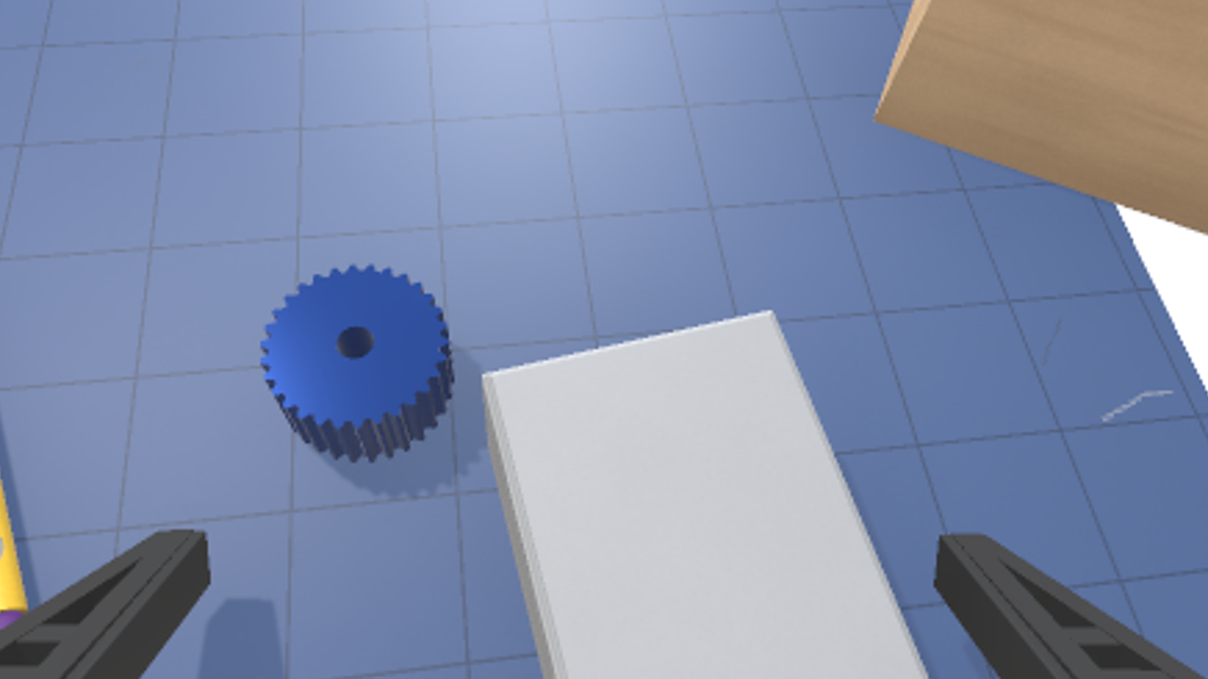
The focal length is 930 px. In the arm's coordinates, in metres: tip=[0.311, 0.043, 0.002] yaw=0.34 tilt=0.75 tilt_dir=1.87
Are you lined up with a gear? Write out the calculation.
Gear: pixel (372, 386)
Spot straight below the gripper: (570, 581)
Offset right in the image ≈ -0.032 m
Offset up in the image ≈ 0.026 m
Image right, in the arm's axes = (cos(yaw), sin(yaw)) = (cos(0.34), sin(0.34)) = (0.943, 0.333)
Image up, in the arm's axes = (-sin(yaw), cos(yaw)) = (-0.333, 0.943)
Move = offset right × image right + offset up × image up = -0.032 × (0.943, 0.333) + 0.026 × (-0.333, 0.943) = (-0.039, 0.014) m
New position = tip + move = (0.311, 0.043) + (-0.039, 0.014) = (0.272, 0.057) m
Length of the move = √((-0.039)² + 0.014²) = 0.041 m
Lined up (within 0.02 m)? 0.041 ≥ 0.02, so no
